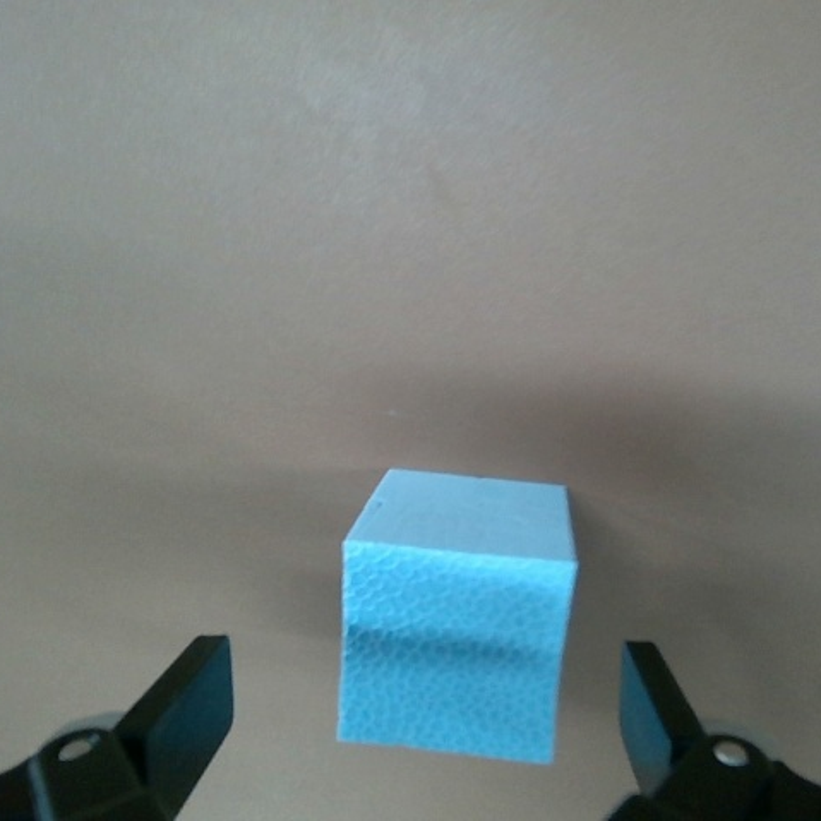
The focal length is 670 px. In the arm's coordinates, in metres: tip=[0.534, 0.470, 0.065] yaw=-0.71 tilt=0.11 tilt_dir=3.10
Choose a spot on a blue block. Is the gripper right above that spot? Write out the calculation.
Blue block: at (458, 617)
Going straight down, the gripper lands at: (432, 653)
Offset right in the image ≈ 0.006 m
Offset up in the image ≈ 0.009 m
Image right, in the arm's axes = (cos(yaw), sin(yaw)) = (cos(-0.71), sin(-0.71)) = (0.758, -0.652)
Image up, in the arm's axes = (-sin(yaw), cos(yaw)) = (0.652, 0.758)
Move = offset right × image right + offset up × image up = 0.006 × (0.758, -0.652) + 0.009 × (0.652, 0.758) = (0.010, 0.003) m
Goal = tip + move = (0.534, 0.470) + (0.010, 0.003) = (0.544, 0.473) m
Length of the move = √(0.010² + 0.003²) = 0.010 m
Lined up (within 0.02 m)? 0.010 < 0.02, so yes
